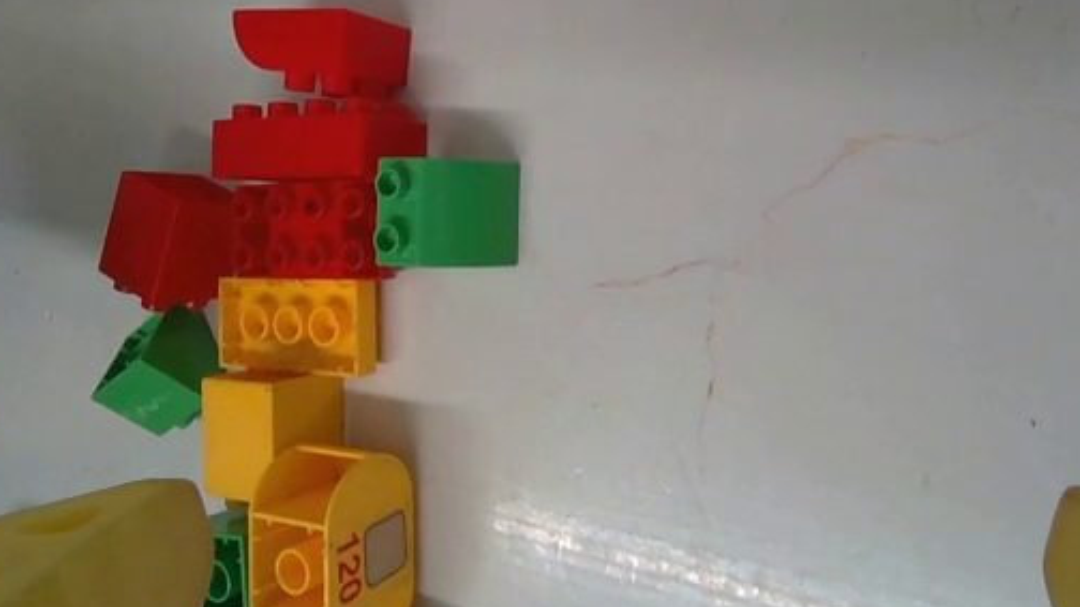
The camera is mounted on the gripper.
As a shutter curtain closes across the frame starting from the right, which is hidden last, the yellow brick at column 258, row 415 or the green brick at column 446, row 211?
The yellow brick.
If the image is revealed gradually from the bottom up, which of the green lego at column 153, row 385 or the green brick at column 446, row 211 appears last?
The green brick.
Suppose two grippers wait at opposite side edges of the image. Which one, left or right, has the shorter reach to the yellow brick at column 258, row 415?
Left.
For a person standing opposite the camera and facing it, which side of the green brick at column 446, row 211 is the green lego at column 153, row 385 on from their point of view, left or right?
Right.
